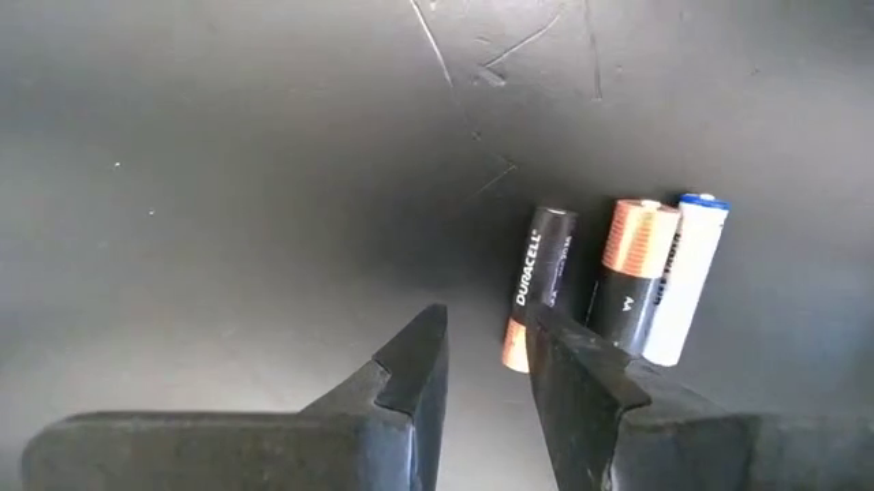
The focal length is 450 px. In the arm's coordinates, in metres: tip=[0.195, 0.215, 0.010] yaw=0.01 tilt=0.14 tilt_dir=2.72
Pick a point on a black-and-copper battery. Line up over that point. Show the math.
Black-and-copper battery: pixel (553, 222)
Spot straight below the gripper: (490, 291)
Error right in the image: about 0.016 m
Error up in the image: about 0.022 m
Image right, in the arm's axes = (cos(yaw), sin(yaw)) = (cos(0.01), sin(0.01)) = (1.000, 0.010)
Image up, in the arm's axes = (-sin(yaw), cos(yaw)) = (-0.010, 1.000)
Move = error right * image right + error up * image up = 0.016 * (1.000, 0.010) + 0.022 * (-0.010, 1.000) = (0.016, 0.022) m
Target = tip + move = (0.195, 0.215) + (0.016, 0.022) = (0.211, 0.237) m
Length of the move = sqrt(0.016^2 + 0.022^2) = 0.027 m
Lined up before the move (within 0.02 m)? 0.027 >= 0.02, so no
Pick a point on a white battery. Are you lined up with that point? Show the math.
White battery: pixel (702, 209)
Spot straight below the gripper: (490, 291)
Error right in the image: about 0.052 m
Error up in the image: about 0.026 m
Image right, in the arm's axes = (cos(yaw), sin(yaw)) = (cos(0.01), sin(0.01)) = (1.000, 0.010)
Image up, in the arm's axes = (-sin(yaw), cos(yaw)) = (-0.010, 1.000)
Move = error right * image right + error up * image up = 0.052 * (1.000, 0.010) + 0.026 * (-0.010, 1.000) = (0.052, 0.027) m
Target = tip + move = (0.195, 0.215) + (0.052, 0.027) = (0.247, 0.242) m
Length of the move = sqrt(0.052^2 + 0.027^2) = 0.059 m
Lined up (within 0.02 m)? 0.059 >= 0.02, so no
